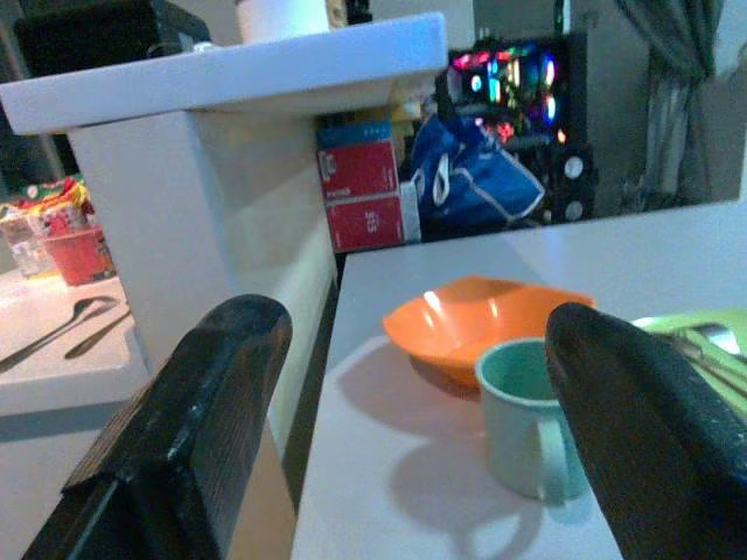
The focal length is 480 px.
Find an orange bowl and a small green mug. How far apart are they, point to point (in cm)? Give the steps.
Orange bowl: pixel (486, 321), depth ≈ 49.7 cm
Small green mug: pixel (525, 413), depth ≈ 28.5 cm
Offset across the image ≈ 4.4 cm
Depth offset = 49.7 - 28.5 = 21.2 cm
Total distance = √(offset across the image² + depth offset²) = √(4.4² + 21.2²) = 21.7 cm
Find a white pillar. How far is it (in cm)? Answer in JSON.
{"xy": [199, 221], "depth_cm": 35.5}
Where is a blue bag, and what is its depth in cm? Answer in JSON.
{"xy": [473, 176], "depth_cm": 95.3}
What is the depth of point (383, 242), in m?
0.930
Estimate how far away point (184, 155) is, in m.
0.341
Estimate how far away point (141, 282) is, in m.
0.374
